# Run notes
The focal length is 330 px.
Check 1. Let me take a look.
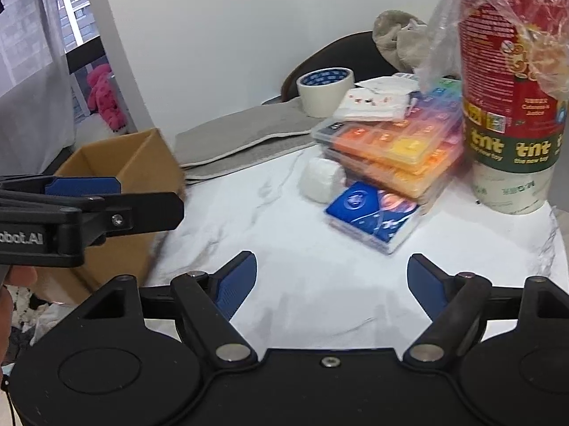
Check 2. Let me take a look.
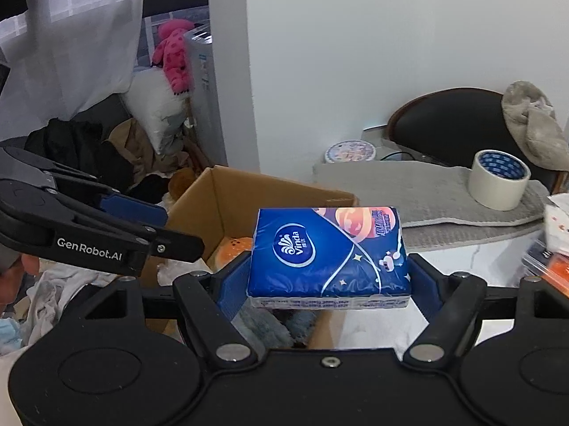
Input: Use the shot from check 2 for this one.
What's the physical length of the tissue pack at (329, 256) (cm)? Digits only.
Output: 6.3
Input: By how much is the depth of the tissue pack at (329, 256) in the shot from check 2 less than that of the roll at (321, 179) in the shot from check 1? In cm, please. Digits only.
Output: 19.0
